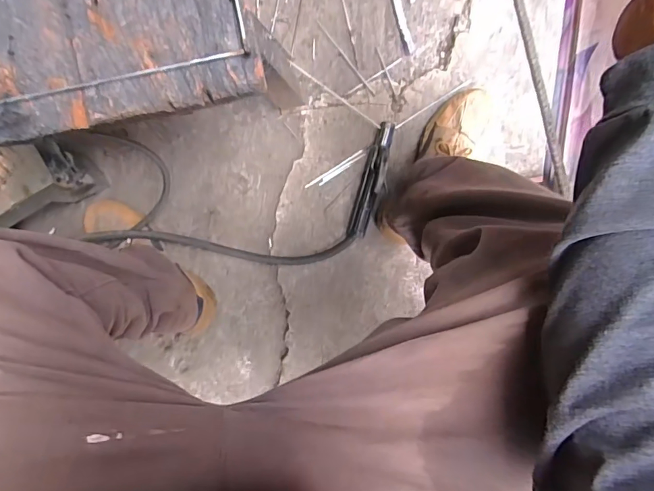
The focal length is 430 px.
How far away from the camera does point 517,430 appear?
0.310 m

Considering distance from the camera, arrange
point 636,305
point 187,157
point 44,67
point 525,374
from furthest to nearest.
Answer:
point 187,157
point 44,67
point 525,374
point 636,305

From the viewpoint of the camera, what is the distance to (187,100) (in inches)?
14.02

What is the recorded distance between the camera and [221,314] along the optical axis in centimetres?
77.5

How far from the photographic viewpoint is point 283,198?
2.491 ft

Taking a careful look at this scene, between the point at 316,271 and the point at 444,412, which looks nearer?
the point at 444,412

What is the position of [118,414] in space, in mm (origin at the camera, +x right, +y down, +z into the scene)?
(-146, 118, 298)

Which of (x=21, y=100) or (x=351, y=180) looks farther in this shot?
(x=351, y=180)

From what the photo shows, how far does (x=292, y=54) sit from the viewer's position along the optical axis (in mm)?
735

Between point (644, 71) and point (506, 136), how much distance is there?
56.3 cm

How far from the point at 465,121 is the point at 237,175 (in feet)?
1.278

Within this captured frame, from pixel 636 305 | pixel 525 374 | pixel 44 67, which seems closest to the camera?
pixel 636 305

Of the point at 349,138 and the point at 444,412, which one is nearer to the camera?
the point at 444,412

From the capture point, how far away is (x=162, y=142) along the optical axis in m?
0.734

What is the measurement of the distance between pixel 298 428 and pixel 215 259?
0.492 meters

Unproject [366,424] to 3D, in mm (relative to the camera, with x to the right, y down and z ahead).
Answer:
(27, 126, 313)

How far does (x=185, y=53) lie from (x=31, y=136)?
14.7cm

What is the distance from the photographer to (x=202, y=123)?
737 millimetres

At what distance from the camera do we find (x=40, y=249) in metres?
0.406

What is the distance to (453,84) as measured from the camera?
755mm

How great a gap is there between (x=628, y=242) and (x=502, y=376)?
4.63 inches

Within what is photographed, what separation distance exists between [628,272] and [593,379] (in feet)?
0.195

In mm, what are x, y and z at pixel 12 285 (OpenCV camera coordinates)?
(-231, 29, 304)
